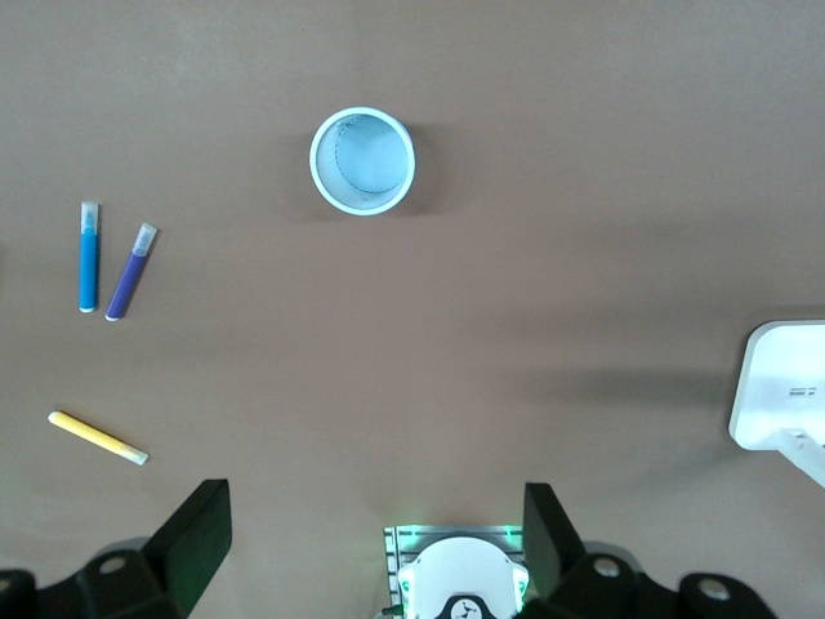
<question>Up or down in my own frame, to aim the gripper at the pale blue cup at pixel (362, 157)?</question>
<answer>Move the gripper up.</answer>
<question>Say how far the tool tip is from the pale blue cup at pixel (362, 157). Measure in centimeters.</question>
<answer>Looks like 41.9 cm.</answer>
